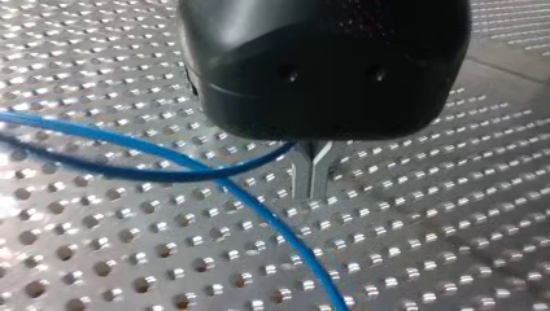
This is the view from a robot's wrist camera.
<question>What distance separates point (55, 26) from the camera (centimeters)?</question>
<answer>Close to 31.5 cm.</answer>
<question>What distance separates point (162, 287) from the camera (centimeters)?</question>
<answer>Close to 18.7 cm.</answer>
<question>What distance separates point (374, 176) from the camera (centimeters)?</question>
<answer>Close to 26.2 cm.</answer>
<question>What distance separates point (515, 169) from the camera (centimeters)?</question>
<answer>Close to 29.4 cm.</answer>
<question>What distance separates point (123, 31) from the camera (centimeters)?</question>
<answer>Close to 32.8 cm.</answer>
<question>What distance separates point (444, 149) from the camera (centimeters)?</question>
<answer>Close to 29.8 cm.</answer>
